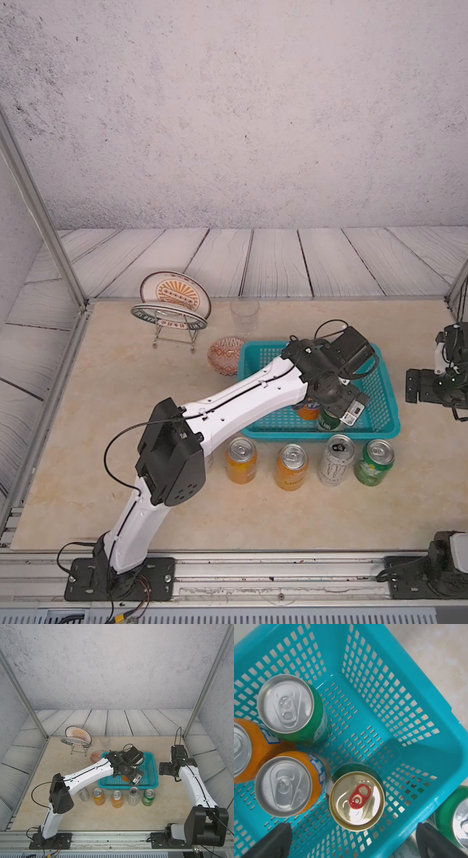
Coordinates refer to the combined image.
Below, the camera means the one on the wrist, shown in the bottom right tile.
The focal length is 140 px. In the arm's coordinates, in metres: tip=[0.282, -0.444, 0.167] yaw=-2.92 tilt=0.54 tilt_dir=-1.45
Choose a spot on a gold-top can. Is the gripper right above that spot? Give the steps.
Gold-top can: pixel (357, 800)
Spot straight below the gripper: (347, 808)
Gap right in the picture ~ 0.009 m
Gap up in the picture ~ 0.007 m
Picture right, in the arm's axes = (cos(yaw), sin(yaw)) = (cos(-2.92), sin(-2.92)) = (-0.976, -0.220)
Picture up, in the arm's axes = (-sin(yaw), cos(yaw)) = (0.220, -0.976)
Move = gap right * picture right + gap up * picture up = 0.009 * (-0.976, -0.220) + 0.007 * (0.220, -0.976) = (-0.007, -0.009) m
Target = tip + move = (0.282, -0.444) + (-0.007, -0.009) = (0.275, -0.453) m
Distance to move = sqrt((-0.007)**2 + (-0.009)**2) = 0.011 m
Lined up (within 0.02 m)? 0.011 < 0.02, so yes
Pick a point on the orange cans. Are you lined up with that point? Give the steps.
Orange cans: pixel (284, 787)
Spot straight below the gripper: (347, 808)
Gap right in the picture ~ -0.059 m
Gap up in the picture ~ 0.019 m
Picture right, in the arm's axes = (cos(yaw), sin(yaw)) = (cos(-2.92), sin(-2.92)) = (-0.976, -0.220)
Picture up, in the arm's axes = (-sin(yaw), cos(yaw)) = (0.220, -0.976)
Move = gap right * picture right + gap up * picture up = -0.059 * (-0.976, -0.220) + 0.019 * (0.220, -0.976) = (0.062, -0.006) m
Target = tip + move = (0.282, -0.444) + (0.062, -0.006) = (0.344, -0.450) m
Distance to move = sqrt(0.062**2 + (-0.006)**2) = 0.062 m
Lined up (within 0.02 m)? 0.062 >= 0.02, so no
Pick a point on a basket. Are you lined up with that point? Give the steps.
Basket: pixel (456, 746)
Spot straight below the gripper: (347, 808)
Gap right in the picture ~ 0.119 m
Gap up in the picture ~ 0.056 m
Picture right, in the arm's axes = (cos(yaw), sin(yaw)) = (cos(-2.92), sin(-2.92)) = (-0.976, -0.220)
Picture up, in the arm's axes = (-sin(yaw), cos(yaw)) = (0.220, -0.976)
Move = gap right * picture right + gap up * picture up = 0.119 * (-0.976, -0.220) + 0.056 * (0.220, -0.976) = (-0.104, -0.081) m
Target = tip + move = (0.282, -0.444) + (-0.104, -0.081) = (0.178, -0.525) m
Distance to move = sqrt((-0.104)**2 + (-0.081)**2) = 0.132 m
Lined up (within 0.02 m)? 0.132 >= 0.02, so no
